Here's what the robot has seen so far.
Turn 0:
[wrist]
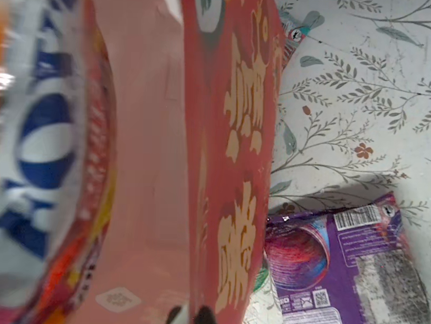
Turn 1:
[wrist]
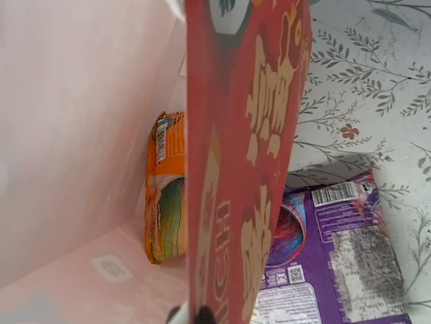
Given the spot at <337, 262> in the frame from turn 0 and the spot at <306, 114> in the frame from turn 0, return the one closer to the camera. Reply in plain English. The spot at <337, 262> in the frame from turn 0 is closer to the camera.
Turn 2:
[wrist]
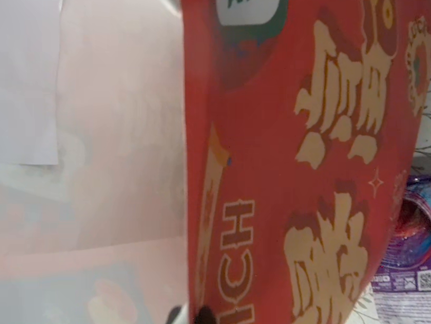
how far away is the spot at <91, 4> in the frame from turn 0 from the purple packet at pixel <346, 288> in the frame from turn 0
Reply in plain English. Looks like 292 millimetres.
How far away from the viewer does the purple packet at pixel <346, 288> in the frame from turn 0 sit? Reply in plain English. Somewhere near 306 millimetres.
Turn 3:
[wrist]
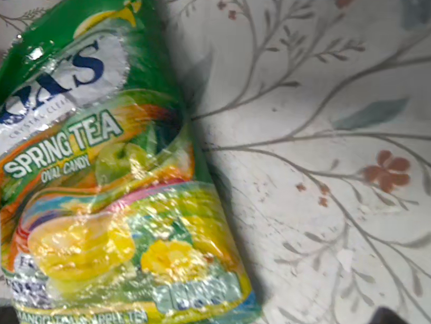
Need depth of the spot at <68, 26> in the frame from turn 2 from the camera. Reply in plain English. Estimated at 165 millimetres.
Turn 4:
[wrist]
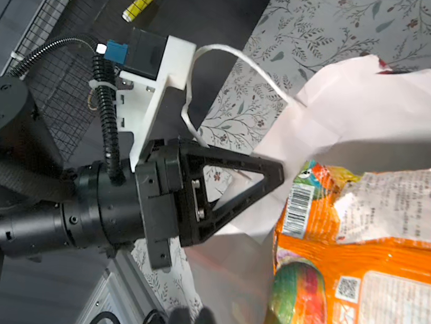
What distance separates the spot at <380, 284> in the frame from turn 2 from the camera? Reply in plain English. About 281 millimetres from the camera.
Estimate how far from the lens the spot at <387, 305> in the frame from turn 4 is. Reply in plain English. Around 174 millimetres.
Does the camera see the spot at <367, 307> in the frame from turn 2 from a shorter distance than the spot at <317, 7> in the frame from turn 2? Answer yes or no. no
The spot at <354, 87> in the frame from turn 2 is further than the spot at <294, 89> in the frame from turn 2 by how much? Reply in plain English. That's about 27 millimetres.
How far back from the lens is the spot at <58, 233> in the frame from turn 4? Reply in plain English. The spot at <58, 233> in the frame from turn 4 sits about 228 millimetres away.
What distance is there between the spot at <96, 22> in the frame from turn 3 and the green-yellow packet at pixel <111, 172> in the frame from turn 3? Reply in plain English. Roughly 63 millimetres in a straight line.
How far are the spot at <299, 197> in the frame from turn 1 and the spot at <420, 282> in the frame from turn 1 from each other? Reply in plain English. I get 120 millimetres.
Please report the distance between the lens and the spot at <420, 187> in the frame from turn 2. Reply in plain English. Estimated at 272 millimetres.
